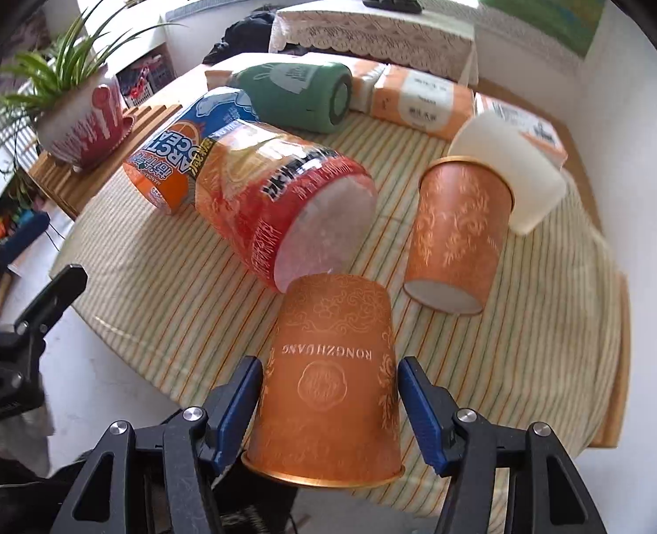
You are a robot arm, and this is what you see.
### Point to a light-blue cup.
Light-blue cup not found.

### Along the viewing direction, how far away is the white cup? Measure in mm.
164mm.

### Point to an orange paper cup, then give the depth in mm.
[330, 382], 86mm

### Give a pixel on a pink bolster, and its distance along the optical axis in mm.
Not visible.

